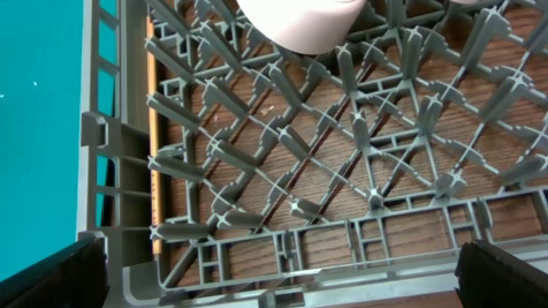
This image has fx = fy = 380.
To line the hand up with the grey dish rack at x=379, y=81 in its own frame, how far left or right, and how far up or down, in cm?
8.7 cm right, 3.7 cm down.

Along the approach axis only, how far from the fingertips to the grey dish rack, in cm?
25.5 cm.

